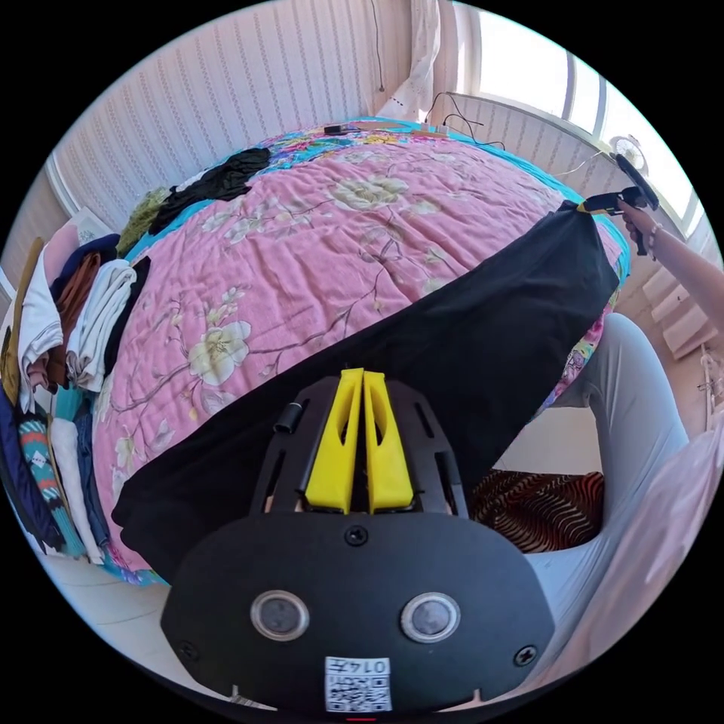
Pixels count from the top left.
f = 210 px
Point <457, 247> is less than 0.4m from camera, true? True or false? True.
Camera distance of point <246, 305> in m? About 0.278m.
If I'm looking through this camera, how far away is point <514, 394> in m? About 0.218m.
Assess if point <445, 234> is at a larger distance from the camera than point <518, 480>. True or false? False.
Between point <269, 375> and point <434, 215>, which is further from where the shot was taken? Point <434, 215>.
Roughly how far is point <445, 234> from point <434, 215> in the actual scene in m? About 0.065m.
